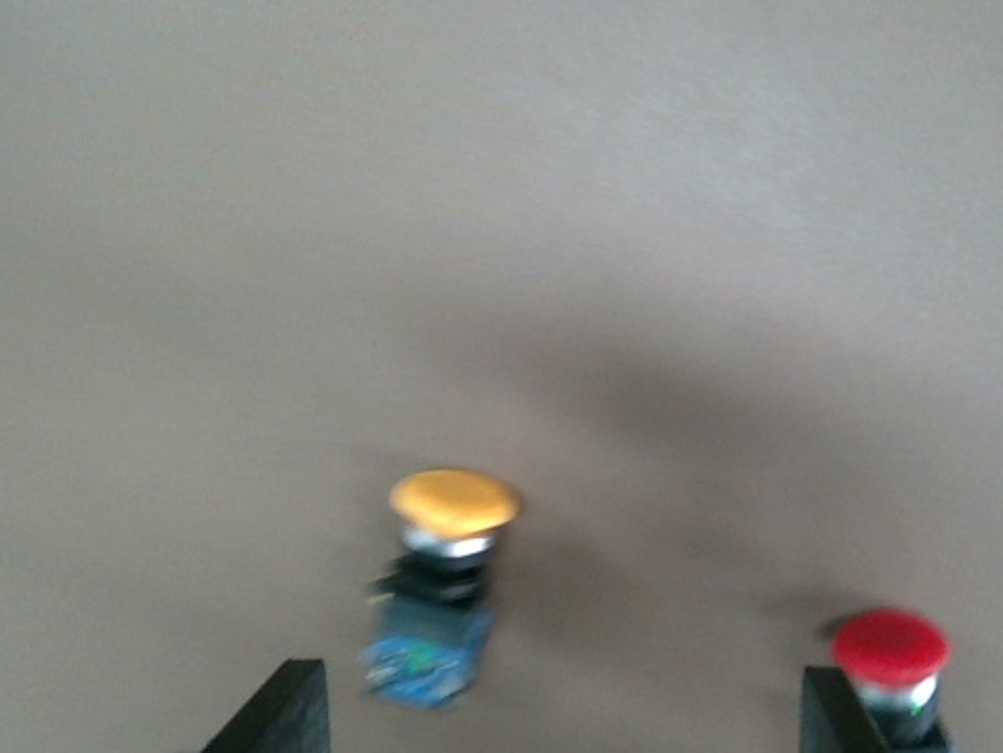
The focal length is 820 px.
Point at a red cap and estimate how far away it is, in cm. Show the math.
Pixel: (888, 648)
Edges: (833, 647), (949, 647)
Span in pixels = 949 − 833 = 116 px
Real span ≈ 3.8 cm
Distance = focal length × real span ÷ span in pixels = 820 × 3.8 ÷ 116 = 26.9 cm
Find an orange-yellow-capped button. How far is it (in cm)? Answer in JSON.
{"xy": [455, 503], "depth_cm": 27.4}
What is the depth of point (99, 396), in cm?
30.8
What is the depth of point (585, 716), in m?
0.313
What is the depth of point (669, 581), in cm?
30.1
